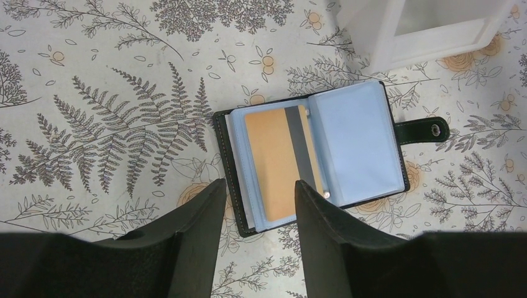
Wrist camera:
Should you shift left or right to be lined up with the card holder at (357, 149)?
[a] right
[b] left
a

Tell me the distance between the camera and the card holder at (357, 149).
[a] 22.3 cm
[b] 15.0 cm
a

